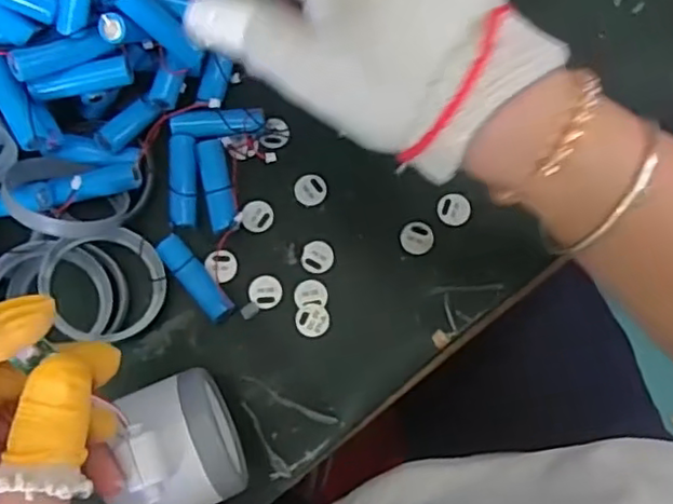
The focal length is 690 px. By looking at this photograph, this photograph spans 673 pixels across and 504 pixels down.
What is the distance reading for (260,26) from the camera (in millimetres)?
268

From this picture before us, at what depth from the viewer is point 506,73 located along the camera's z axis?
239 mm

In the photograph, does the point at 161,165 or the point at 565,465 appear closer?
the point at 565,465

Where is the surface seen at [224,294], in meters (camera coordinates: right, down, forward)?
(-0.056, 0.021, 0.343)

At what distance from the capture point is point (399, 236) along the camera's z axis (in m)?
0.356

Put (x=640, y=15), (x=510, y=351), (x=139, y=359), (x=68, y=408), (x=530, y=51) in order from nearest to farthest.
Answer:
(x=68, y=408), (x=530, y=51), (x=139, y=359), (x=640, y=15), (x=510, y=351)

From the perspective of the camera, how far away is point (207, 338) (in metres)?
0.347

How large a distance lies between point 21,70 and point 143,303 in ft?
0.401

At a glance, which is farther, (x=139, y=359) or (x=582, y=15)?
(x=582, y=15)

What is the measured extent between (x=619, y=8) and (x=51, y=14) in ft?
0.961

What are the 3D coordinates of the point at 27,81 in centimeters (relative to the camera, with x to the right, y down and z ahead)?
(-14.4, -8.0, 32.1)

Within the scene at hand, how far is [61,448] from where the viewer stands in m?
0.219

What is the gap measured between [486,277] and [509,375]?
0.119m

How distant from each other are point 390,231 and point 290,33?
0.127 meters

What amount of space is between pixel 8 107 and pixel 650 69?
327 millimetres

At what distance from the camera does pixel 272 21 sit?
26.6 cm

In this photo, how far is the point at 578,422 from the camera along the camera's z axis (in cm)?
42.3

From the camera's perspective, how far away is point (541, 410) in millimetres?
435

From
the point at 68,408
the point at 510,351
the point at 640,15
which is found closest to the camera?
the point at 68,408

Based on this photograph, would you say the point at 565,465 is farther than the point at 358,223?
No

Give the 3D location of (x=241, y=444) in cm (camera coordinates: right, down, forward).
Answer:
(-4.5, 9.2, 33.0)

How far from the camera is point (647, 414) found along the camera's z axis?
1.311 feet

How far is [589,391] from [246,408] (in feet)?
0.701
